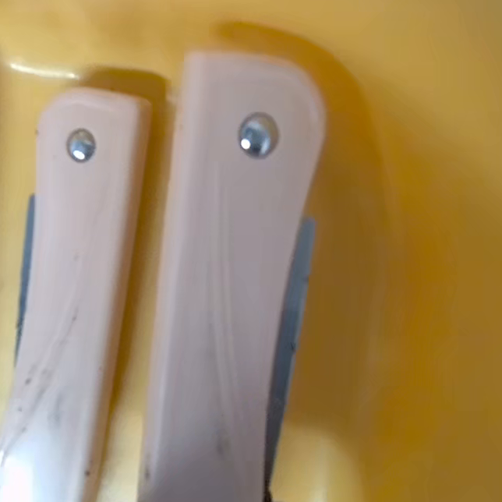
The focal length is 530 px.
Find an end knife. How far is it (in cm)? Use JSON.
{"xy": [233, 313], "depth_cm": 8.4}
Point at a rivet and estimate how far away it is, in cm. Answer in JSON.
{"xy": [258, 135], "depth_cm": 8.2}
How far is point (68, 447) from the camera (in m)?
0.106
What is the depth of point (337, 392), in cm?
11.1
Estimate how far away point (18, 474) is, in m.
0.107
